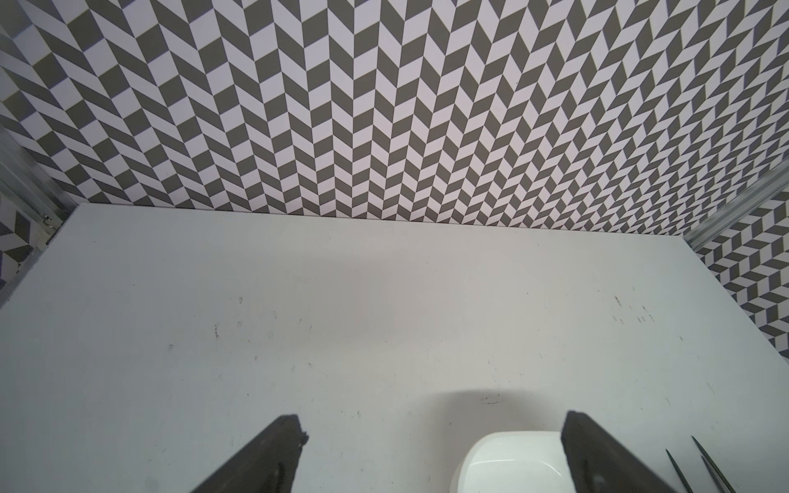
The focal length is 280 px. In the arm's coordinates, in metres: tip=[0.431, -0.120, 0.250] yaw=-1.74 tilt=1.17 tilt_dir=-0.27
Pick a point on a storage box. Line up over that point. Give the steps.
Storage box: at (508, 464)
Spot straight below the gripper: (356, 471)
Gap right in the image ≈ 0.168 m
Gap up in the image ≈ 0.006 m
Image right, in the arm's axes = (cos(yaw), sin(yaw)) = (cos(-1.74), sin(-1.74)) = (-0.168, -0.986)
Image up, in the arm's axes = (-sin(yaw), cos(yaw)) = (0.986, -0.168)
Move = gap right × image right + gap up × image up = 0.168 × (-0.168, -0.986) + 0.006 × (0.986, -0.168) = (-0.022, -0.167) m
New position = tip + move = (0.431, -0.120) + (-0.022, -0.167) = (0.409, -0.287) m
Distance to move = √((-0.022)² + (-0.167)²) = 0.168 m
Lined up before moving (within 0.02 m)? 0.168 ≥ 0.02, so no
